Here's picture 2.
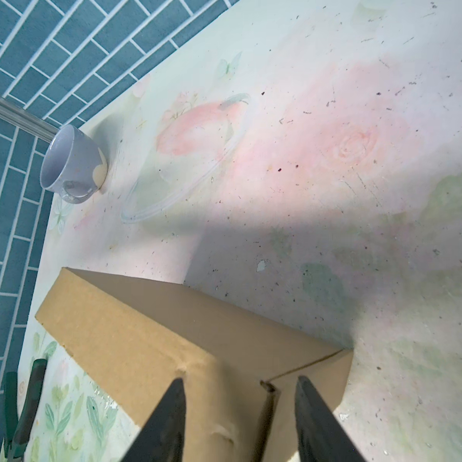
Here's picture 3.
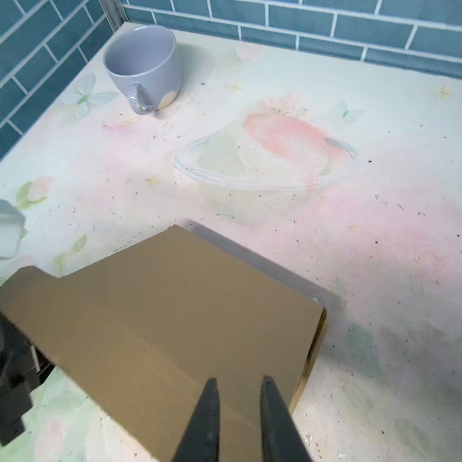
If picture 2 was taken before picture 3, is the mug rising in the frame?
Yes

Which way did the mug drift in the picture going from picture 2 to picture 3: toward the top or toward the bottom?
Toward the top

